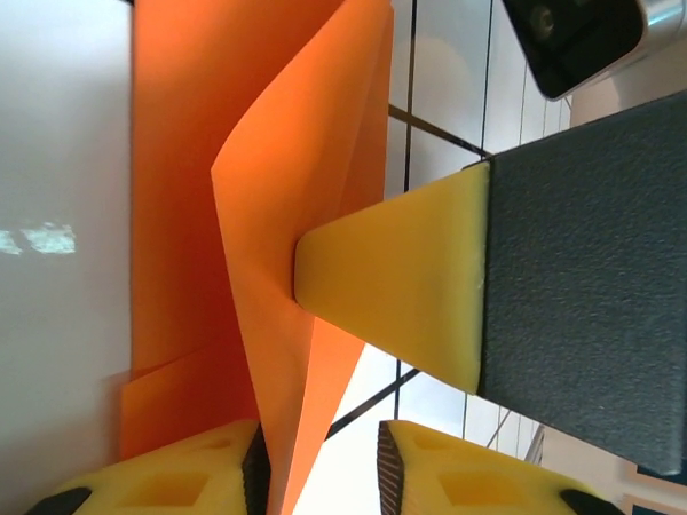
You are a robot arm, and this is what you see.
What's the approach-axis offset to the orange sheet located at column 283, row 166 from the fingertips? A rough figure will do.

It's 0.02 meters.

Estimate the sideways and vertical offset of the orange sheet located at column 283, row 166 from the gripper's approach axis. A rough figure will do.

Move the gripper 0.01 meters to the left and 0.05 meters up.

